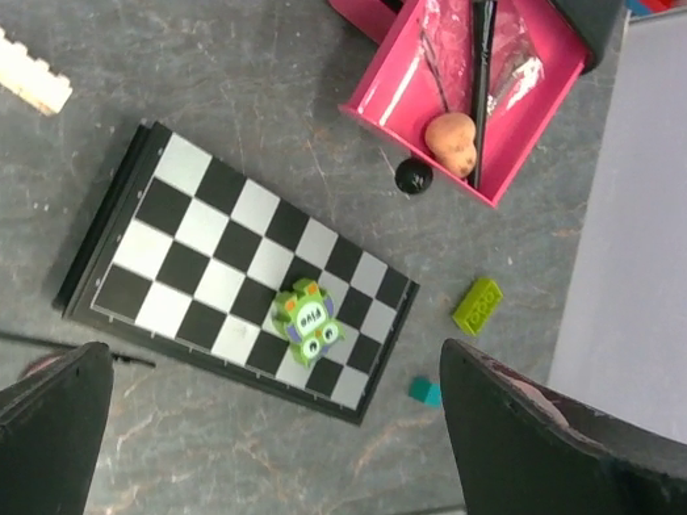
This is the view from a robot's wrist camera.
Find out if the peach sponge seen at (451,141) is farther than 0.6 m from the camera
Yes or no?
no
0.87 m — is the black brush seen at (481,55) closer than that to the camera? Yes or no?
yes
Does the spot at pixel (526,45) sit beyond the 0.35 m mark from the camera? Yes or no?
yes
Can you tell how far the spot at pixel (311,319) is from the camera?
about 0.494 m
What's the distance to the spot at pixel (585,379) from the camera position?
about 0.845 m
quick q: the spot at pixel (548,254) under 1 m from the cam? Yes or no?
yes
So how far away from us is the spot at pixel (251,358) in this picture?
about 0.482 m
How much is the distance from the spot at pixel (548,254) to the peach sponge seen at (451,141)?
about 0.402 m
